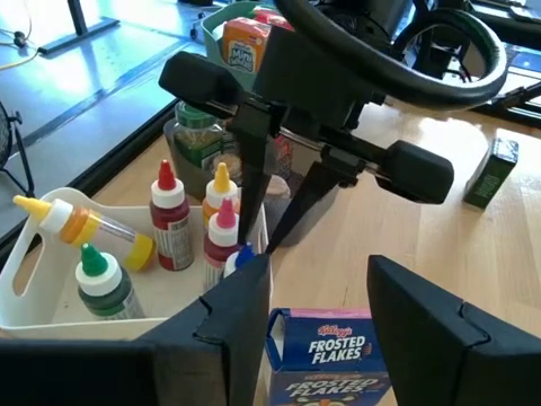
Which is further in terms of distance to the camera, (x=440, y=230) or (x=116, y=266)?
(x=440, y=230)

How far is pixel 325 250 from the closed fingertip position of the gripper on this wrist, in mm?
310

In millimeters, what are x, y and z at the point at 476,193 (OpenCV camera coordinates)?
(275, -13, 476)

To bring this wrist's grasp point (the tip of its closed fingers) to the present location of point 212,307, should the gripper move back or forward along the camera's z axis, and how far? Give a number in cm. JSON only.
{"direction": "back", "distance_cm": 3.7}

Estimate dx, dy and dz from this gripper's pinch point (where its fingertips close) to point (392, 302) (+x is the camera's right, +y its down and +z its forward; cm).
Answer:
(1.4, 0.3, -2.6)

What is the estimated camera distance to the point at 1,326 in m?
0.242

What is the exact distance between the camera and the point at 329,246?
1.371ft

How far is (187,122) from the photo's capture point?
0.389 metres

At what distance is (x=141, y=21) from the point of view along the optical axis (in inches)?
120.72

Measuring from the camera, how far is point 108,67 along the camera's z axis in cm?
245.8

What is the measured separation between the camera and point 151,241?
1.174 feet

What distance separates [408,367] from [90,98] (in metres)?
2.432

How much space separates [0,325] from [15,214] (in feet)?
4.853

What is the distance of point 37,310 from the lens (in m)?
0.307

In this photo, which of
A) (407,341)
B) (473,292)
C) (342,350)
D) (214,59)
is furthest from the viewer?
(214,59)

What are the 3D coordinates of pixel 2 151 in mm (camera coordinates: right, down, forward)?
(-1045, -200, 1454)

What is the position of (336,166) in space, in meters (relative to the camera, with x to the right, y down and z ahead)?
(0.040, -0.022, 0.219)

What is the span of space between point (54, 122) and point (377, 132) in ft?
6.243

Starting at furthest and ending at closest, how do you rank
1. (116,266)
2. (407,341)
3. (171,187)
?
(171,187)
(116,266)
(407,341)

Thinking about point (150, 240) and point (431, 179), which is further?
point (150, 240)

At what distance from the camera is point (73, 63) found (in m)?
2.438

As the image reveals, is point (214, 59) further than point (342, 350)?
Yes

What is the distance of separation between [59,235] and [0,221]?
141.8 centimetres

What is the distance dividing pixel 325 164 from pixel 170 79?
0.354 ft

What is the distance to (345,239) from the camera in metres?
0.427

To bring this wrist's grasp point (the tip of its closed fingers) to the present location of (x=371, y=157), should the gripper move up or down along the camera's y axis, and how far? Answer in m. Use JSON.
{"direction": "up", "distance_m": 0.048}

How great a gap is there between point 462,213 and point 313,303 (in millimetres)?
258
